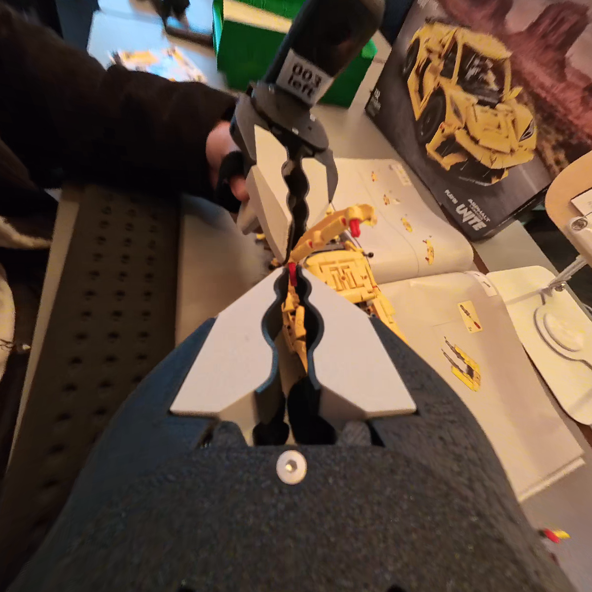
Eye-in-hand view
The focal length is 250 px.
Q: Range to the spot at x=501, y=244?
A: ~450 mm
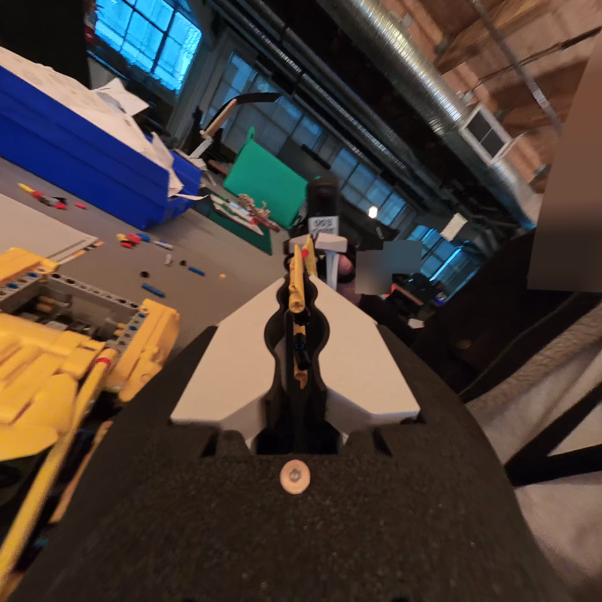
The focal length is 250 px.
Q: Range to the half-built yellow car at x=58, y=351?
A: ~108 mm
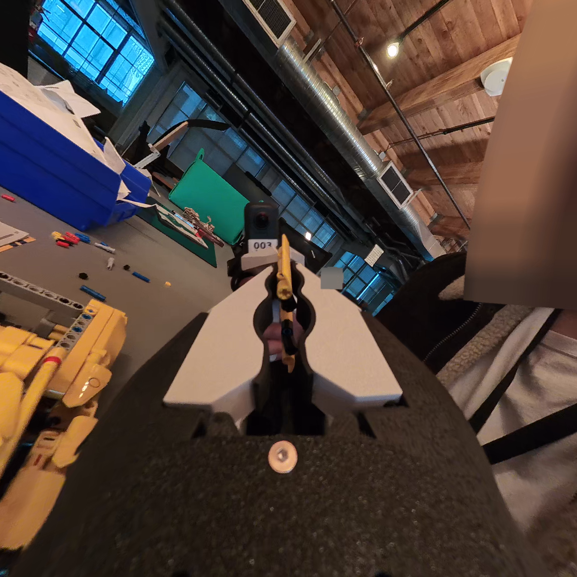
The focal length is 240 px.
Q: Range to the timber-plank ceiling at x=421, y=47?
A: ~2542 mm
